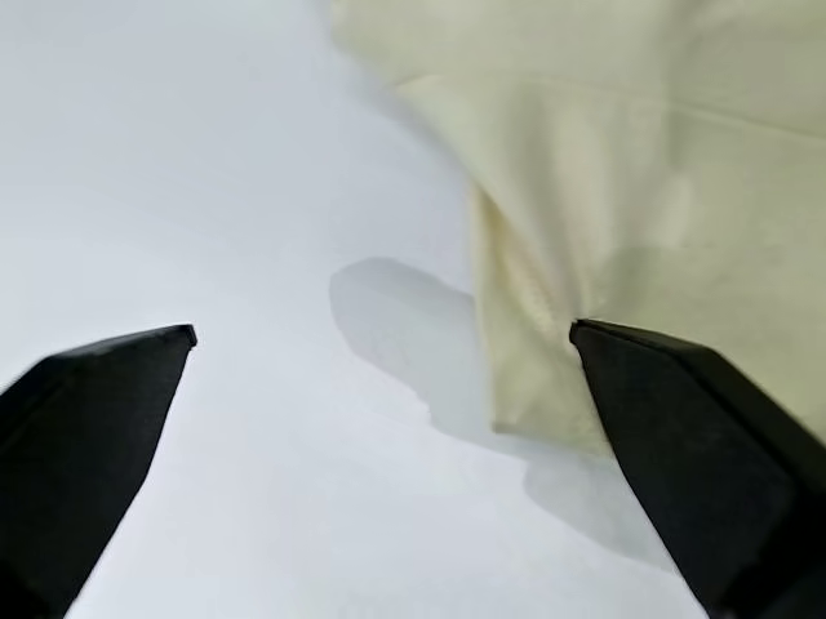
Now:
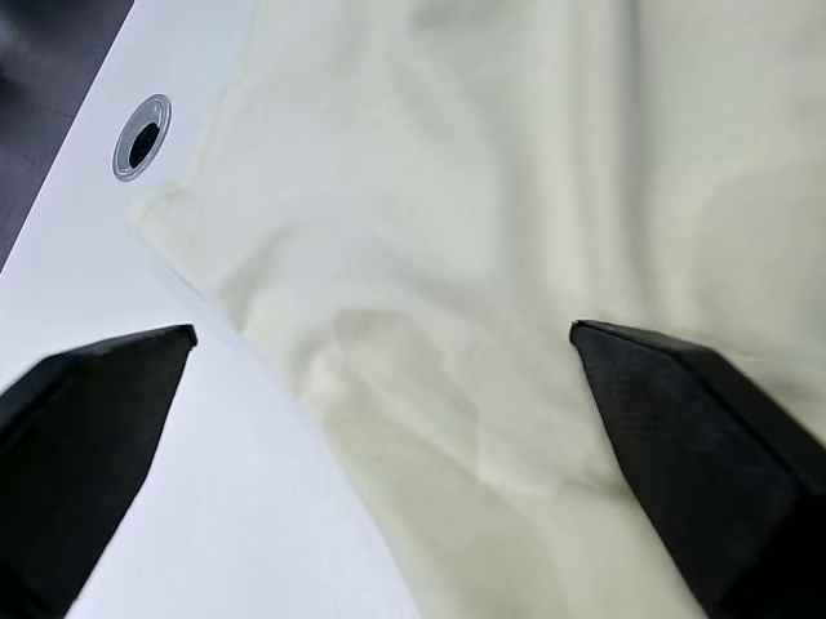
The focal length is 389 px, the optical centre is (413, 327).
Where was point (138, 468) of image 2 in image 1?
on the gripper
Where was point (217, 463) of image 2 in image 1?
[156, 71]
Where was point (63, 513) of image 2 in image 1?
on the gripper
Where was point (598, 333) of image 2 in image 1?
on the gripper
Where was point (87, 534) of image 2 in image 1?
on the gripper
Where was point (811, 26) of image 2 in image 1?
out of view
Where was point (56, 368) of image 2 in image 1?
on the gripper
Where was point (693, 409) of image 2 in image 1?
on the gripper
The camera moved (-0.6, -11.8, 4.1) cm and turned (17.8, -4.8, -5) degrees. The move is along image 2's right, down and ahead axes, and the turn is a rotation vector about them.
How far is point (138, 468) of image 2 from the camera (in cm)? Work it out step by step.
Match in image 1: it moves with the camera, so can't triangulate
Depth ≈ 7.9 cm
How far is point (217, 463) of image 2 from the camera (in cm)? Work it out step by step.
Match in image 1: (156, 71)
Lens distortion: small
Without the rotation = (156, 71) rotated by (-17.8, 4.8, 5) degrees = (245, 210)
Shift in y = 210 - 463 = -253 px
Pixels from centre = 210 - 327 = -117 px
Depth = (focal length × move down - pixels from centre × move ahead) / shift = (389 × (-11.8) - (-117) × 4.1) / (-253) = (-4590.2 - (-479.7)) / (-253) = -4110.5 / (-253) = 16.2 cm
